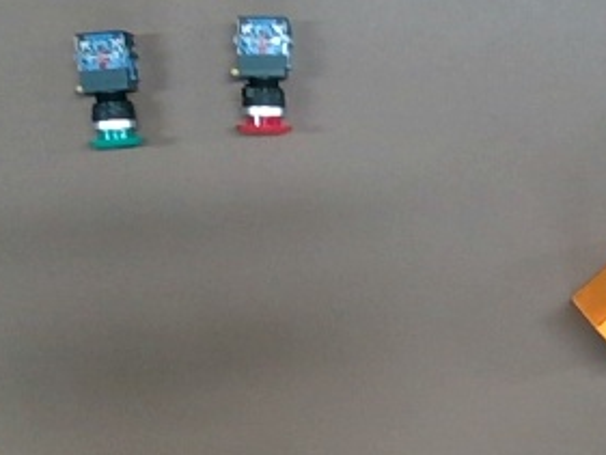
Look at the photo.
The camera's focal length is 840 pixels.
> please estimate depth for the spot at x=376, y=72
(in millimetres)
That's 588 mm.
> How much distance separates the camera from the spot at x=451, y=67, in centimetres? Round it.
Looks like 58 cm.
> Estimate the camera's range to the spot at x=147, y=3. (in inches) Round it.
I'd estimate 23 in.
